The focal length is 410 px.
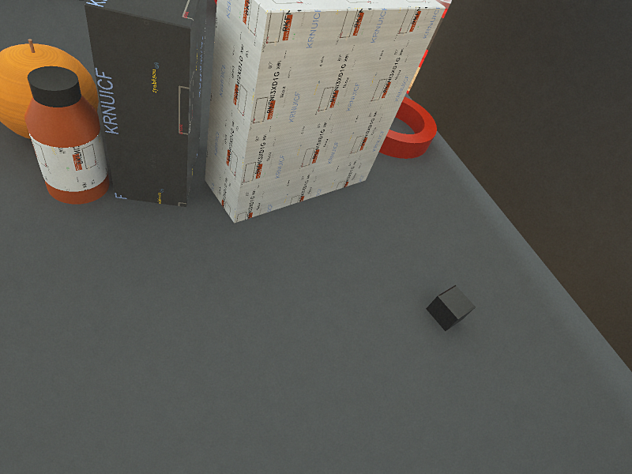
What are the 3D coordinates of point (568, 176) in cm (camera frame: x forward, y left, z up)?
(76.3, -46.7, 11.2)

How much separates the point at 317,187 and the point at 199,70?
149mm

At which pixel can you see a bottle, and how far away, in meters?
(65, 137), 0.294 meters

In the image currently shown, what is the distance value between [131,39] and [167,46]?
21 mm

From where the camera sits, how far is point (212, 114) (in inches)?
13.31

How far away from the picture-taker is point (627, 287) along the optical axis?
2.282 ft

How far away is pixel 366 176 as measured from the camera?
45.3cm

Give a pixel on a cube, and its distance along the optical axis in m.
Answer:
(450, 307), 0.343 m

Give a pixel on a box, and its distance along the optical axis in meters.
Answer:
[149,92], 0.283 meters

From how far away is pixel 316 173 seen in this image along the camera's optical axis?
39.0 cm

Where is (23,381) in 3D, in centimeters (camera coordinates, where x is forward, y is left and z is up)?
(25.3, 17.9, -8.8)

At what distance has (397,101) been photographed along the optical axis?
38.0cm

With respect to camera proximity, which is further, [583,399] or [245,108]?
[583,399]

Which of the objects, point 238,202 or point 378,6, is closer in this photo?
point 378,6

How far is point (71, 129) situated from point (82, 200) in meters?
0.07

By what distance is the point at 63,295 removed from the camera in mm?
293

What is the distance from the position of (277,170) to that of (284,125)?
47 mm

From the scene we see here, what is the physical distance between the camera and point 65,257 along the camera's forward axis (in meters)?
0.31

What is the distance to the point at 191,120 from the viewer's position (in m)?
0.32

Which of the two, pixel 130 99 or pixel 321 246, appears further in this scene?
pixel 321 246
